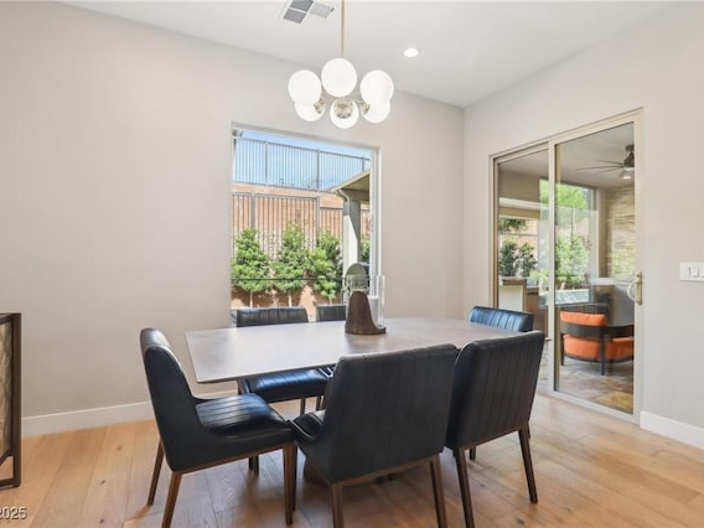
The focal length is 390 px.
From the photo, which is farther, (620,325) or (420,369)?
(620,325)

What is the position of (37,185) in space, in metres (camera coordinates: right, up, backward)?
(-2.12, 0.53, -2.63)

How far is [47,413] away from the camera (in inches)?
105

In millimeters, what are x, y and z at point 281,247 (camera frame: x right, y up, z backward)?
(-651, 156, -3625)

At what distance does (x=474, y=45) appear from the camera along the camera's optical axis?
3166 millimetres

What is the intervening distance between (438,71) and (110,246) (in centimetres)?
312

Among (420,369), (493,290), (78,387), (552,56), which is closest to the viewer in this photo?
(420,369)

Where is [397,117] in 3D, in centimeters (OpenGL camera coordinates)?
(47, 151, -399)

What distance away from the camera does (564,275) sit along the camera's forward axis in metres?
3.45

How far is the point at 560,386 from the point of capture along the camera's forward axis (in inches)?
136

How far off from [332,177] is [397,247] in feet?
3.15

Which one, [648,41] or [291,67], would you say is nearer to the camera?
[648,41]

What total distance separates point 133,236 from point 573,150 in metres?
3.68

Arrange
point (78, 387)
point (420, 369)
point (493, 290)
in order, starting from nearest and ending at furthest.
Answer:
point (420, 369) → point (78, 387) → point (493, 290)

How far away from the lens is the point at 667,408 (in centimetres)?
265

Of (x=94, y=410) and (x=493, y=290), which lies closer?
(x=94, y=410)

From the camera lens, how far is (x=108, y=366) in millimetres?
2829

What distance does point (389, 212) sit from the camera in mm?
3960

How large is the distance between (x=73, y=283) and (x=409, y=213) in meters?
2.96

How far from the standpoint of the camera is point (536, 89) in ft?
11.9

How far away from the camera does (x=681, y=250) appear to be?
2.60 meters

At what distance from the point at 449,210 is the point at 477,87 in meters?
1.26

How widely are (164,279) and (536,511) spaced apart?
278 cm
